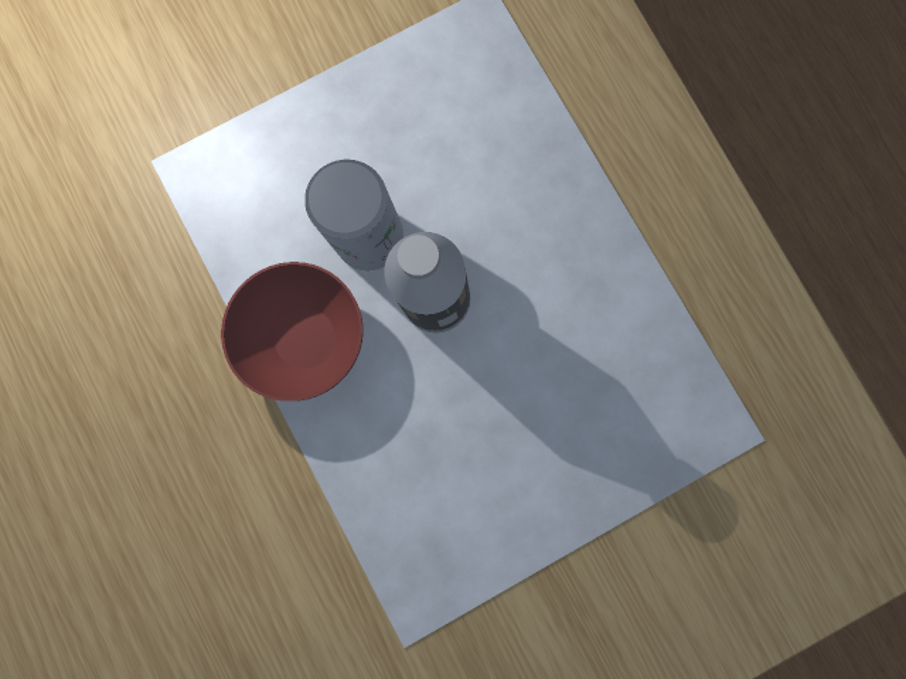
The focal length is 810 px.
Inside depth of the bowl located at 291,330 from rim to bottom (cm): 4.8
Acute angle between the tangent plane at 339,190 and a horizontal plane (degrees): 0
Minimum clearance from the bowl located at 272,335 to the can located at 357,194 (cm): 1.8
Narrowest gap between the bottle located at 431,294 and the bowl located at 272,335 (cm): 3.4
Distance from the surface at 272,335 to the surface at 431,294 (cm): 20.5
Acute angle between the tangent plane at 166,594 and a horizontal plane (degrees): 0
